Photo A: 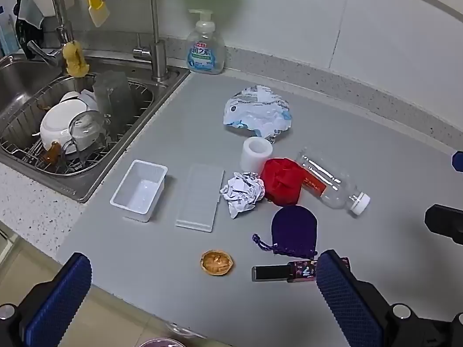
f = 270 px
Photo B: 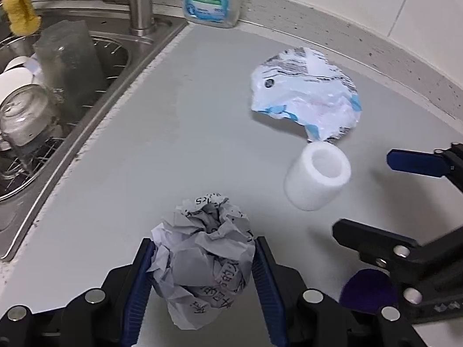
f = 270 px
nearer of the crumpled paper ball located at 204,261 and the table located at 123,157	crumpled paper ball
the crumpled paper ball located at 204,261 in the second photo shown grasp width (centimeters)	4.6
